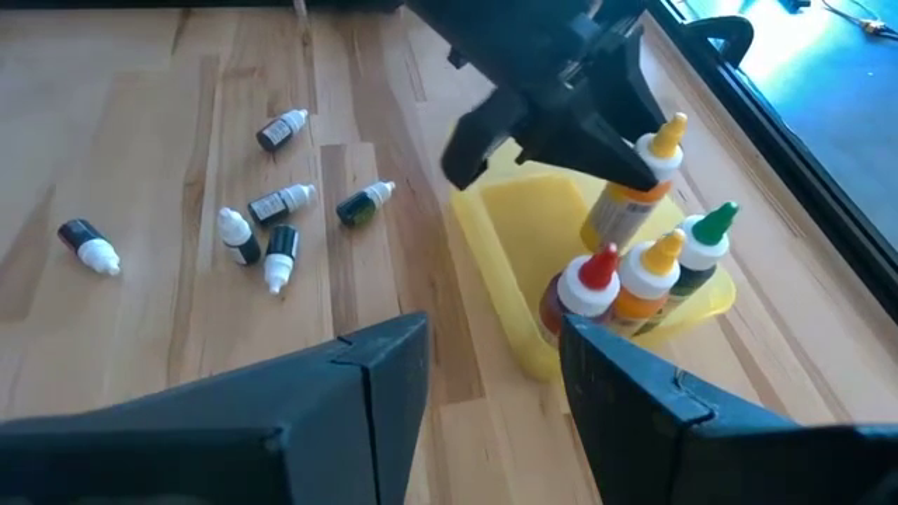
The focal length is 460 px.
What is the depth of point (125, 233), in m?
0.32
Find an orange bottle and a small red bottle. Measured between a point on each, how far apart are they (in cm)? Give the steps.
Orange bottle: pixel (650, 265), depth ≈ 22.4 cm
Small red bottle: pixel (584, 288), depth ≈ 22.4 cm
Gap across the image ≈ 3.5 cm
Depth gap = 22.4 - 22.4 = 0.0 cm
Total distance = sqrt(gap across the image^2 + depth gap^2) = sqrt(3.5^2 + 0.0^2) = 3.5 cm
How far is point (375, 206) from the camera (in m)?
0.34
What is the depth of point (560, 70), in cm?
24.4
